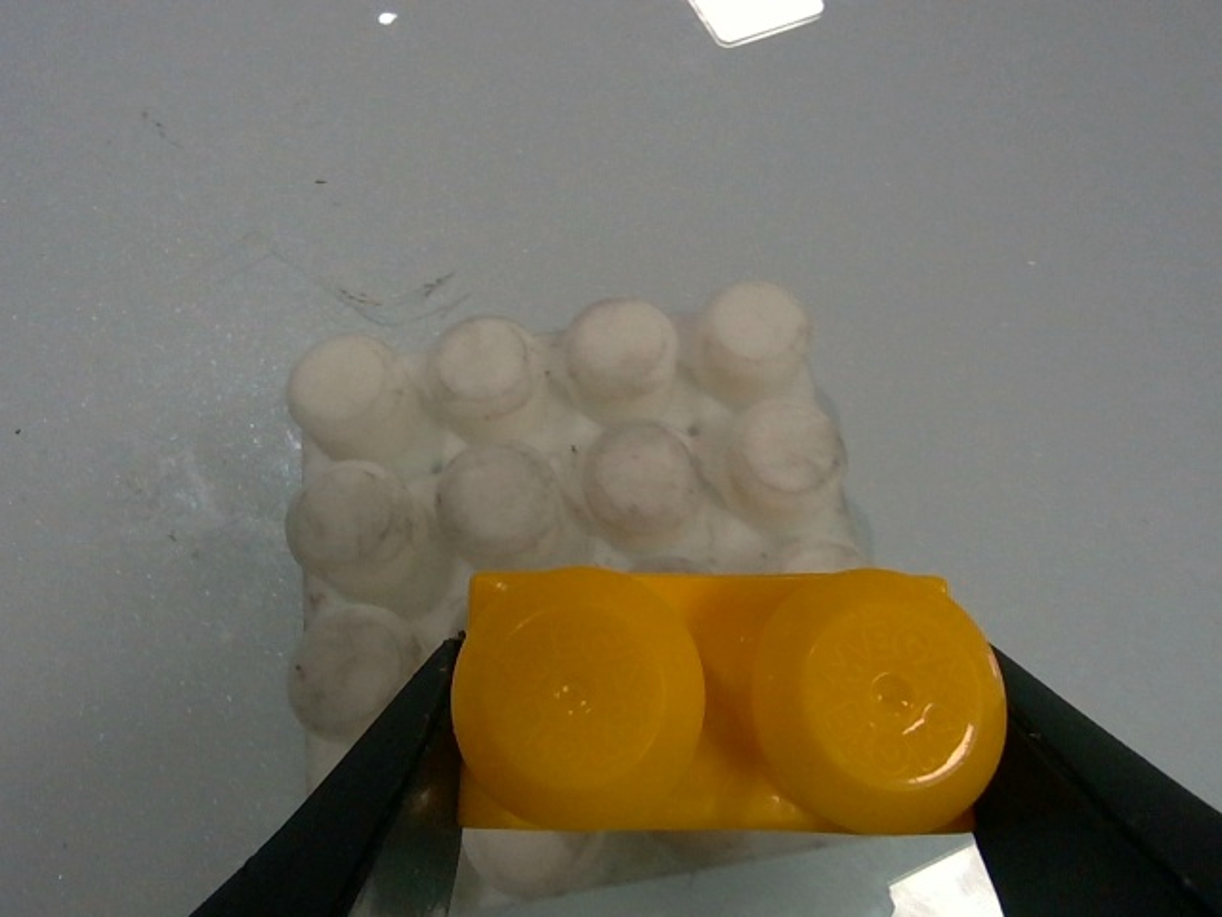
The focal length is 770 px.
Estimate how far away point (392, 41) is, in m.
0.243
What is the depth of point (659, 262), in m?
0.209
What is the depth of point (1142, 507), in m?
0.184
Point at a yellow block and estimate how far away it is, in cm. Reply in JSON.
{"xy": [816, 702], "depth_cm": 7.3}
